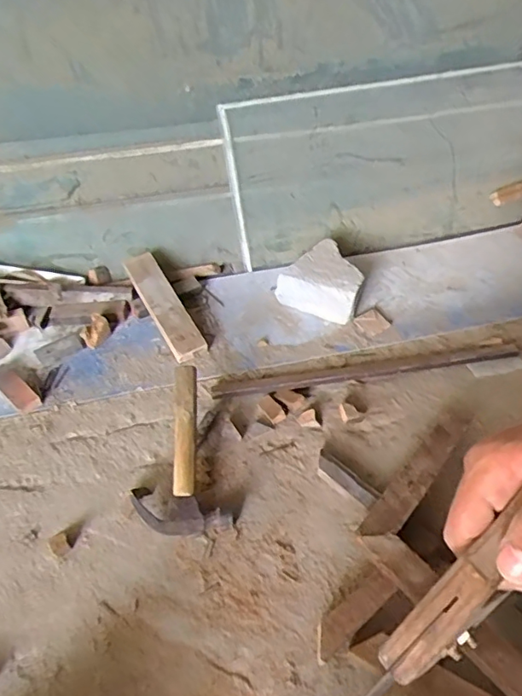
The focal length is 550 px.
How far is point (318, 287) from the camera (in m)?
0.901
